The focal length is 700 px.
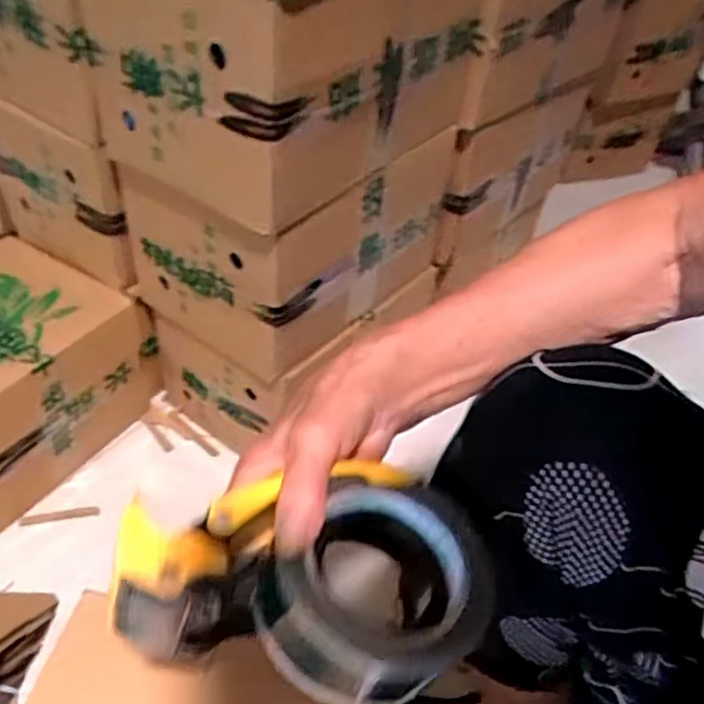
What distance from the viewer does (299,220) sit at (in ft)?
2.024

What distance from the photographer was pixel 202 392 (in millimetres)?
837

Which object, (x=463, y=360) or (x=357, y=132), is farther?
(x=357, y=132)

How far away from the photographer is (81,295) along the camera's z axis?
0.789 m

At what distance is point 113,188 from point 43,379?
0.684 ft

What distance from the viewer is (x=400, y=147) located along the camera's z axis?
707 millimetres

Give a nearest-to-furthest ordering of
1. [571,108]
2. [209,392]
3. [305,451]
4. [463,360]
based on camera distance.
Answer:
[305,451] → [463,360] → [209,392] → [571,108]

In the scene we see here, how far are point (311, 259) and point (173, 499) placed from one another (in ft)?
1.178

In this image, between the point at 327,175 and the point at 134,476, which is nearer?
the point at 327,175

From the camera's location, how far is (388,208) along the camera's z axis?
0.744 metres

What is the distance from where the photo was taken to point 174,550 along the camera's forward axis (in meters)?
0.283

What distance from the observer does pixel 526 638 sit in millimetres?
423

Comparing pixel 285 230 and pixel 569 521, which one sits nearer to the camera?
pixel 569 521

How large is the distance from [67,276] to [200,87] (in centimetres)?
34.7

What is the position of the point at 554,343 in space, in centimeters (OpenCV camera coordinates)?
(11.4, -0.3, 40.8)

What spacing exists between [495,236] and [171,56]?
0.584m

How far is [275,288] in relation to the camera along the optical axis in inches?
25.24

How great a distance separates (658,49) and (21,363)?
3.843 feet

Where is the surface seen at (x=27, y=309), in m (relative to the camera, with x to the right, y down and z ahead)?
(-0.358, -0.045, 0.754)

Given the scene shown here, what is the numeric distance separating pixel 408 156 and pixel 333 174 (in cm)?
11.9

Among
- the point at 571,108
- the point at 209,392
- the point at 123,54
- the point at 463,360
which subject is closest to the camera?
the point at 463,360

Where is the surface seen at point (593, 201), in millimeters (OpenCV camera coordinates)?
(491, -301, 1509)

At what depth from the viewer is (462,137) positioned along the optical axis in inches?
31.02
